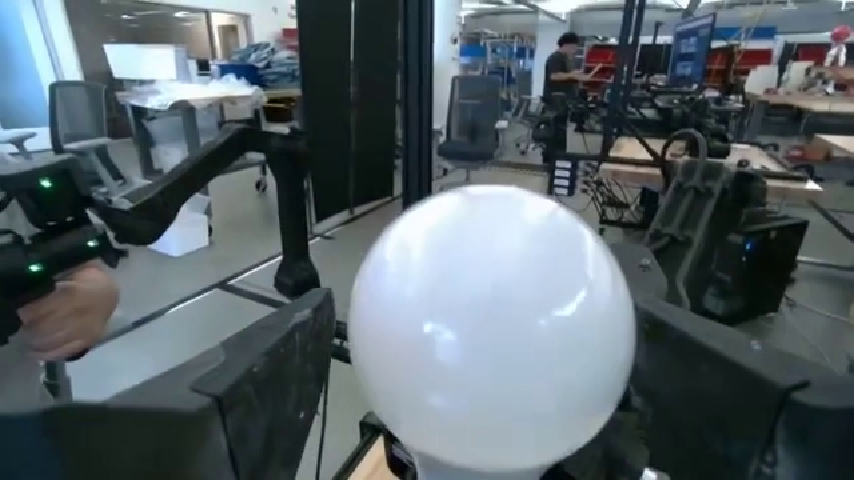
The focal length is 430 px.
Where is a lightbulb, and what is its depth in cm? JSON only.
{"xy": [490, 327], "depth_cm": 7.9}
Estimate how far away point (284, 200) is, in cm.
74.5
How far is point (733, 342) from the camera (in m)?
0.07
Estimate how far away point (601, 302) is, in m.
0.08
